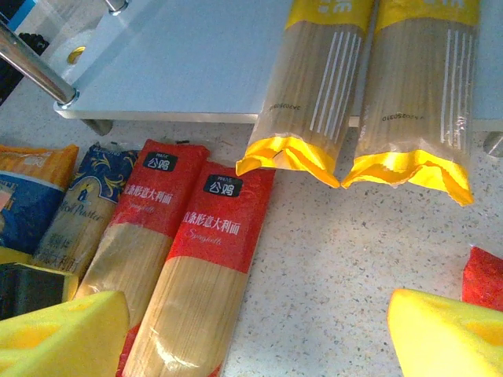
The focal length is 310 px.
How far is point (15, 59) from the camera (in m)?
0.307
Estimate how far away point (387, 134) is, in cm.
20.7
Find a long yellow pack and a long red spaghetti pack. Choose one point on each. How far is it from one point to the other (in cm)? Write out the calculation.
Long yellow pack: pixel (301, 126), depth ≈ 22.6 cm
Long red spaghetti pack: pixel (184, 337), depth ≈ 25.5 cm
Offset across the image ≈ 19.3 cm
Depth offset = 25.5 - 22.6 = 2.9 cm
Distance = sqrt(offset across the image^2 + depth offset^2) = sqrt(19.3^2 + 2.9^2) = 19.5 cm
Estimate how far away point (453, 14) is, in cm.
24.1
